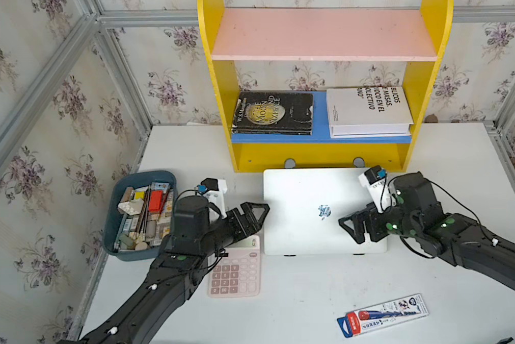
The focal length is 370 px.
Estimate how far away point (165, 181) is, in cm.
105.1
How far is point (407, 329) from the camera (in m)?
0.83
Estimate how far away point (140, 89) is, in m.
1.16
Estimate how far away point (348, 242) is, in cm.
88.8
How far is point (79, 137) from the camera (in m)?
0.92
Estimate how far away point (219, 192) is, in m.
0.79
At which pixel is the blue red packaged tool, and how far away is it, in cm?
(394, 312), 83.6 cm
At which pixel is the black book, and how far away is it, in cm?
(256, 112), 104.2 cm
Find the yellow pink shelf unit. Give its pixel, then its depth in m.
(307, 86), 1.175 m
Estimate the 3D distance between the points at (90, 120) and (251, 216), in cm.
54.6
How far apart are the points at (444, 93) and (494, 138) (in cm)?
22.9
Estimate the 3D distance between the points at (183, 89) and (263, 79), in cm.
25.7
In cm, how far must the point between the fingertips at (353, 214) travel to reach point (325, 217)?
8.8
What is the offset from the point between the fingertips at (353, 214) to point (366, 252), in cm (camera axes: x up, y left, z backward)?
-10.6, -4.1, -7.8
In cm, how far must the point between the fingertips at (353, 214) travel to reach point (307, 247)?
13.9
